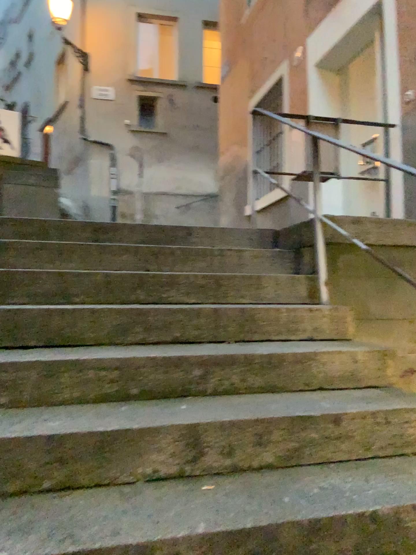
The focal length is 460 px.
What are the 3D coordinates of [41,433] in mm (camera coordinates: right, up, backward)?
(-468, -457, -1289)

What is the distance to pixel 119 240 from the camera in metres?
2.80

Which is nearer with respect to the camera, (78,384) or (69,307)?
(78,384)

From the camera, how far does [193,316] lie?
6.88 feet

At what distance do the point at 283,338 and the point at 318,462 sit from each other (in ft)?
2.36

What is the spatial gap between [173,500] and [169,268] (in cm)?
154

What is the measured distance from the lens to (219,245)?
9.59 feet

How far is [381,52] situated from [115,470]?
3.74m

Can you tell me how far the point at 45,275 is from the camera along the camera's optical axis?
2.30m

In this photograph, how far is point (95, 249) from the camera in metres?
2.65

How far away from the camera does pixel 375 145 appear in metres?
3.73

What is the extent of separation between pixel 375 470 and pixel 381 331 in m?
1.28

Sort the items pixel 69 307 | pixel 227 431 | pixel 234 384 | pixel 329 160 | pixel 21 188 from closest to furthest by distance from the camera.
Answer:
pixel 227 431
pixel 234 384
pixel 69 307
pixel 21 188
pixel 329 160

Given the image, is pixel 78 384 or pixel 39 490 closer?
pixel 39 490

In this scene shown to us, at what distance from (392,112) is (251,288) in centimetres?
209

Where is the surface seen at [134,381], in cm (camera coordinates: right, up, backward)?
(-27, -40, -167)

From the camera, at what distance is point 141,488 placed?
132 cm

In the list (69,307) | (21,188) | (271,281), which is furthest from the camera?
(21,188)

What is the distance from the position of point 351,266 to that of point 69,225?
5.83 ft

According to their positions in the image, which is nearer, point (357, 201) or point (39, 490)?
point (39, 490)

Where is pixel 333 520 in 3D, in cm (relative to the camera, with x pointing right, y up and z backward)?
(33, -65, -120)

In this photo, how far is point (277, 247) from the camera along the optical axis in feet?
9.52

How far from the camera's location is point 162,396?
1.69 metres
